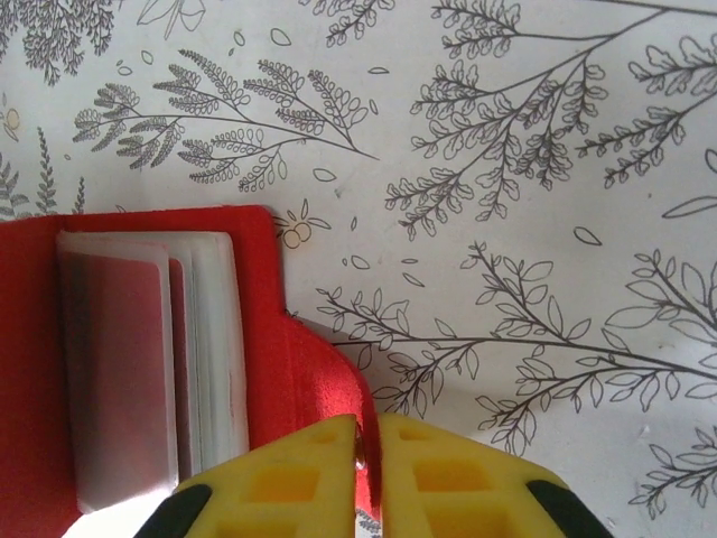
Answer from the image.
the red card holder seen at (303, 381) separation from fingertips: 3 cm
